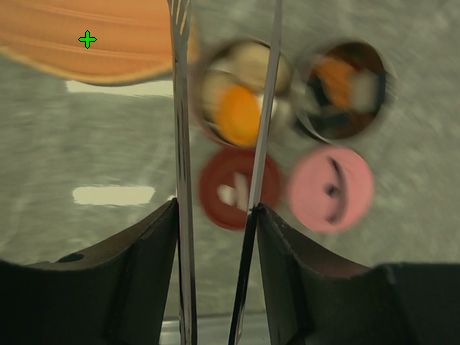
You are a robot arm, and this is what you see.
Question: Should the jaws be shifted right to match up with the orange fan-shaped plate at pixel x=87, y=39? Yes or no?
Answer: no

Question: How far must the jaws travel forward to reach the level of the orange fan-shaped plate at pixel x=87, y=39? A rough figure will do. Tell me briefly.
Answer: Around 23 cm to go.

